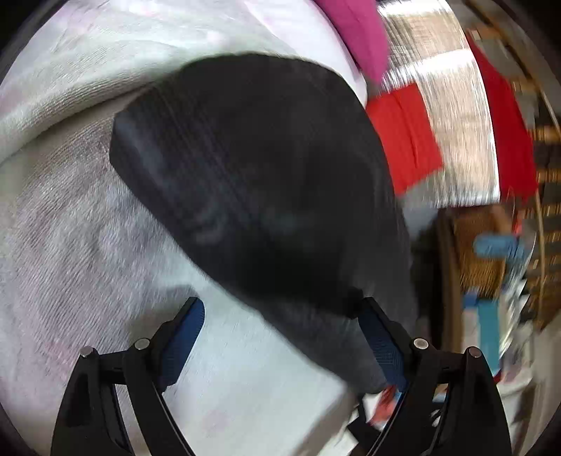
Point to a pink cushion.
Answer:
(357, 35)

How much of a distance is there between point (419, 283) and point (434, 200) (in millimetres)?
472

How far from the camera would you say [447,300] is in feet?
2.043

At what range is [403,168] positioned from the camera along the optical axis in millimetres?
682

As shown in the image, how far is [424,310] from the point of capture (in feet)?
2.970

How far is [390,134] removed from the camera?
60.9 cm

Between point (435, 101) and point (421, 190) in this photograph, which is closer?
point (435, 101)

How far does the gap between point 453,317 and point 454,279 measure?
162 millimetres

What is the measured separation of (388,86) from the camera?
0.641 meters

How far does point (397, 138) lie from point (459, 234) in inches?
19.21

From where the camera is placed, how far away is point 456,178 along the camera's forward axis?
73.8cm

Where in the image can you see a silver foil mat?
(455, 105)

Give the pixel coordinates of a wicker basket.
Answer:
(480,272)

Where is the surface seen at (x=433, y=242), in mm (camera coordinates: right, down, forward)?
(877, 9, 1001)

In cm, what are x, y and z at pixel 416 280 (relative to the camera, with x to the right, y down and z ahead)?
(78.1, 22.4, 104.2)

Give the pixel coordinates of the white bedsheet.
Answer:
(70,245)

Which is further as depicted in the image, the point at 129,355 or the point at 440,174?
the point at 440,174

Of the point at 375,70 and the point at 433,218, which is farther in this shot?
the point at 433,218

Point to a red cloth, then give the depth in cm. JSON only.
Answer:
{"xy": [403, 140], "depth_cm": 63.3}

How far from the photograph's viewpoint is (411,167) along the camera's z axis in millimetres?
691

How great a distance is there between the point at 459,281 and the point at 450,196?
45.3 centimetres

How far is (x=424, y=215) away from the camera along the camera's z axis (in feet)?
3.175

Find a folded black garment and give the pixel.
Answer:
(252, 182)
